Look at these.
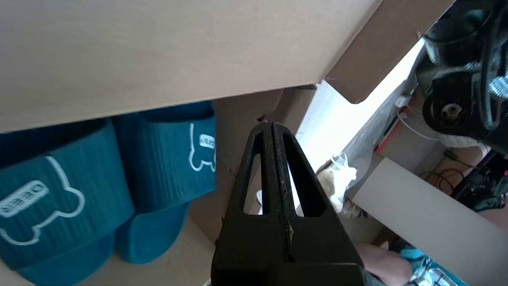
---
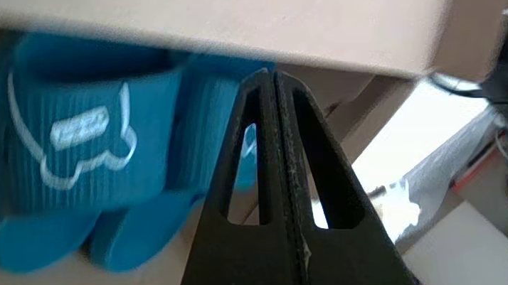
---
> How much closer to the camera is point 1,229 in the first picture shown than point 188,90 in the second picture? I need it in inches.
4.6 in
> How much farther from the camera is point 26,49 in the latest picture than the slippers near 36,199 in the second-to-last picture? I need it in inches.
2.0 in
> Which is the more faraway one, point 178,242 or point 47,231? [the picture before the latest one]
Point 178,242
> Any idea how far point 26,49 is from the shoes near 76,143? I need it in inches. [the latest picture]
2.1 in
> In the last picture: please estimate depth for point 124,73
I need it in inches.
9.7 in
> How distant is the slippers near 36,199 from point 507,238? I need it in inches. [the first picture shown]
58.5 in
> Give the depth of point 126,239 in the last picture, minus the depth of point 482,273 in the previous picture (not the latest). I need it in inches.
-27.6 in
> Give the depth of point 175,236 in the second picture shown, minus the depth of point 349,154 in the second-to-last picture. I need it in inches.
-25.6 in
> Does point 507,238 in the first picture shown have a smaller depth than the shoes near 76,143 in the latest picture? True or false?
False
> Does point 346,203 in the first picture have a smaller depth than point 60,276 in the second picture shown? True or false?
False
